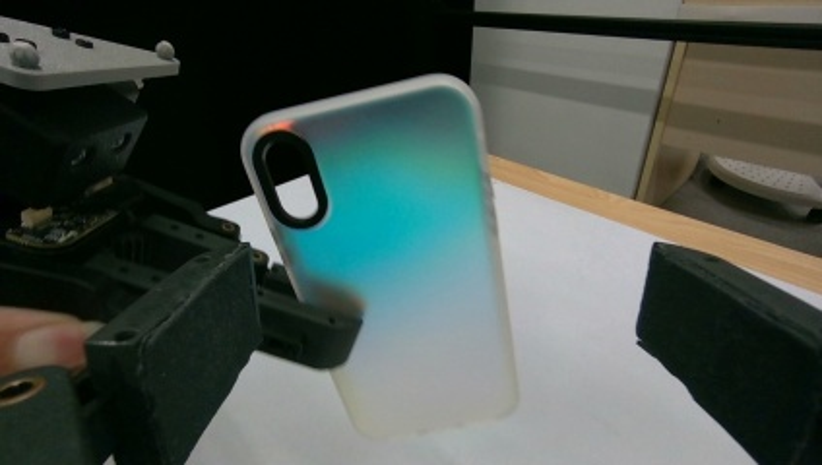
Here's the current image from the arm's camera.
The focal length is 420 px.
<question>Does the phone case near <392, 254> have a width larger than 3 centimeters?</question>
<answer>Yes.</answer>
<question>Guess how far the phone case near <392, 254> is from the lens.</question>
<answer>~143 millimeters.</answer>
